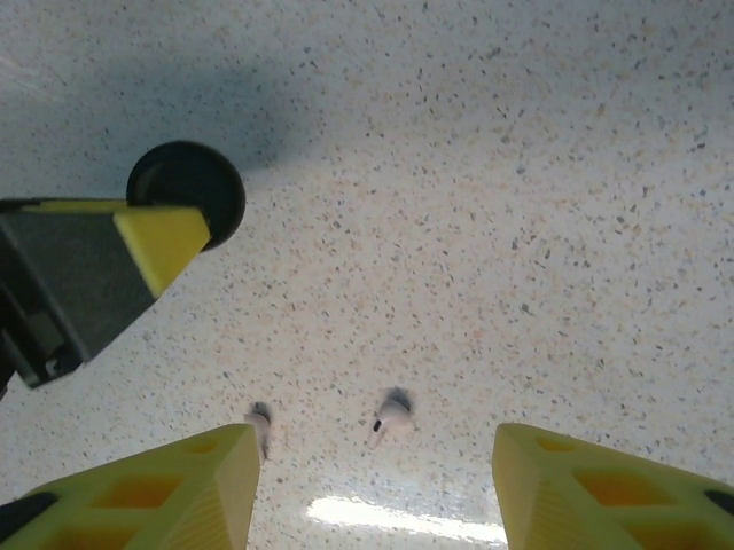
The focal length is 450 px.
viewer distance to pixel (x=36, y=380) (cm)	16.2
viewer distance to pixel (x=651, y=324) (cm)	20.1
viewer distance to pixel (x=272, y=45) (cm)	27.2
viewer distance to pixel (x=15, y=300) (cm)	15.3
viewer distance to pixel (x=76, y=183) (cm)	34.1
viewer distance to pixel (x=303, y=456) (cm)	27.0
